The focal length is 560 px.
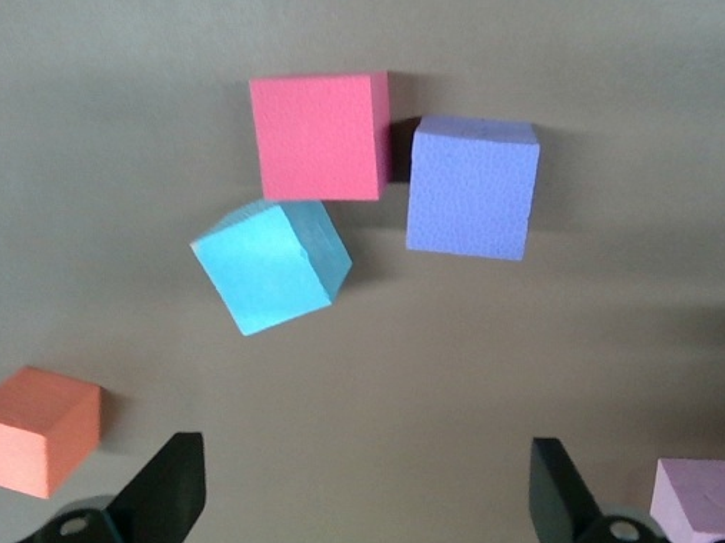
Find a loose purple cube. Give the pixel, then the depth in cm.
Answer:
[474,186], 26.3 cm

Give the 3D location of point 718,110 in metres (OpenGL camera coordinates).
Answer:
(0.192, 0.087, -0.282)

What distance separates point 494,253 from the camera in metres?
0.275

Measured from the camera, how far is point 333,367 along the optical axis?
1.294 feet

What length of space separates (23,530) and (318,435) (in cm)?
31.5

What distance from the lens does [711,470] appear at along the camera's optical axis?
35.9 centimetres

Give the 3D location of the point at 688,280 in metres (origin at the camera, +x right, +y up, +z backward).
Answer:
(0.198, -0.006, -0.321)

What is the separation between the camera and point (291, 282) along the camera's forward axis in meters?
0.305

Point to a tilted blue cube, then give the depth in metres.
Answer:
[272,265], 0.304 metres

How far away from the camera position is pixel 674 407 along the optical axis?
1.170 feet

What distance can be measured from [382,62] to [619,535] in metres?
0.267

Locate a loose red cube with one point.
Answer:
[318, 136]

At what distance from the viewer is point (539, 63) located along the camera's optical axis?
0.953 ft

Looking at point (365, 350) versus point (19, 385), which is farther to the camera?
point (19, 385)

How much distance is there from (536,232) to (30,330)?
1.228 feet

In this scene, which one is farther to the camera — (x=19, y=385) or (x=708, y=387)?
(x=19, y=385)

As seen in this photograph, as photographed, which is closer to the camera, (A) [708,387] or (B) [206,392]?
(A) [708,387]

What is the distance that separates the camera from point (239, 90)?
0.329 m

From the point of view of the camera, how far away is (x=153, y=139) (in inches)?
13.85

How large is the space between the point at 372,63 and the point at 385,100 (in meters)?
0.024
